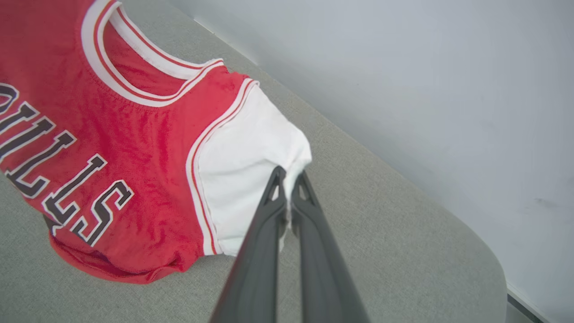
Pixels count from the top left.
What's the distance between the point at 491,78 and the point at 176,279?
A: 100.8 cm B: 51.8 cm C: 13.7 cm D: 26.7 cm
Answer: B
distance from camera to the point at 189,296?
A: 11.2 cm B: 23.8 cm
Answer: B
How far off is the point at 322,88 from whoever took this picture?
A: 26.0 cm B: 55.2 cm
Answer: B
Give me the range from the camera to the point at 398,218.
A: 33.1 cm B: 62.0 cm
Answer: A
